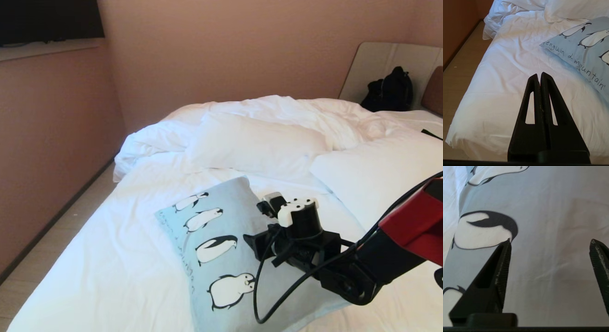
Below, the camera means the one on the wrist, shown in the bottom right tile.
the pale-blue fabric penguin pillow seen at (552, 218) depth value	18 cm
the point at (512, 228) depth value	19 cm
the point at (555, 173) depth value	21 cm
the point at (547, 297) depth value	15 cm
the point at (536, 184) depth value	20 cm
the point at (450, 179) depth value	43 cm
